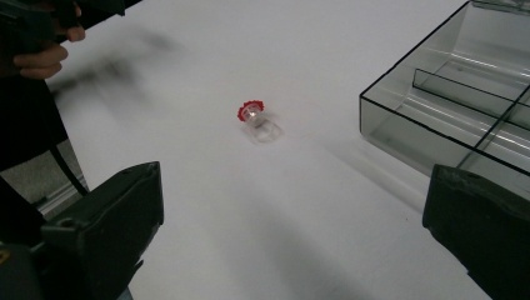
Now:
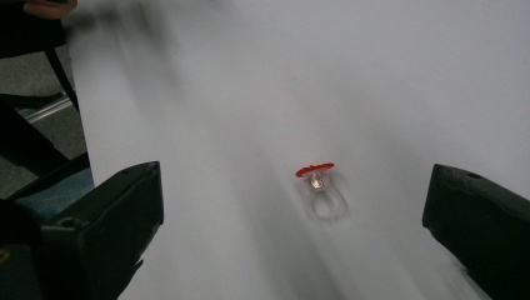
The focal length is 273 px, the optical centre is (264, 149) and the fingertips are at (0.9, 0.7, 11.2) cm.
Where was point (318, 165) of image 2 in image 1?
[249, 101]
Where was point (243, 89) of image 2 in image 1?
[196, 87]
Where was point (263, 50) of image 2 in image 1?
[206, 63]
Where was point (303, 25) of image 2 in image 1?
[232, 42]
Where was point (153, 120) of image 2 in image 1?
[130, 126]
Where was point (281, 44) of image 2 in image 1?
[219, 56]
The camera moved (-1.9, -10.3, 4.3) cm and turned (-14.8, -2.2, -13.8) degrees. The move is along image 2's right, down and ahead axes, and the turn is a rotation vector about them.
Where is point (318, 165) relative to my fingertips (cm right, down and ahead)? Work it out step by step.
Same point in image 1: (249, 101)
Lens distortion: small
Without the rotation = (249, 101) rotated by (14.8, 2.2, 13.8) degrees = (280, 23)
Disparity in y = 23 - 165 = -142 px
Pixels from centre = 23 - 149 = -126 px
Depth = (focal length × move down - pixels from centre × move ahead) / disparity = (273 × (-10.3) - (-126) × 4.3) / (-142) = (-2811.9 - (-541.8)) / (-142) = -2270.1 / (-142) = 16.0 cm
Right of the camera = (x - centre x) × depth / focal length = (318 - 264) × 16.0 / 273 = 3.2 cm
Down from the camera = (y - centre y) × depth / focal length = (165 - 149) × 16.0 / 273 = 0.9 cm
From the fingertips = (right, down, depth) - fingertips = (3.2, 0.9, 16.0) - (0.9, 0.7, 11.2) = (2.3, 0.2, 4.8) cm
Between the fingers? no
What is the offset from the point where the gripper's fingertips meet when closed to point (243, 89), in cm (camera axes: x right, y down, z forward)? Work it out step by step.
Same point in image 1: (196, 87)
Lens distortion: small
Without the rotation = (196, 87) rotated by (14.8, 2.2, 13.8) degrees = (228, -8)
Disparity in y = -8 - 89 = -97 px
Pixels from centre = -8 - 149 = -157 px
Depth = (focal length × move down - pixels from centre × move ahead) / disparity = (273 × (-10.3) - (-157) × 4.3) / (-97) = (-2811.9 - (-675.1)) / (-97) = -2136.8 / (-97) = 22.0 cm
Right of the camera = (x - centre x) × depth / focal length = (243 - 264) × 22.0 / 273 = -1.7 cm
Down from the camera = (y - centre y) × depth / focal length = (89 - 149) × 22.0 / 273 = -4.8 cm
From the fingertips = (right, down, depth) - fingertips = (-1.7, -4.8, 22.0) - (0.9, 0.7, 11.2) = (-2.6, -5.5, 10.8) cm
Between the fingers? no
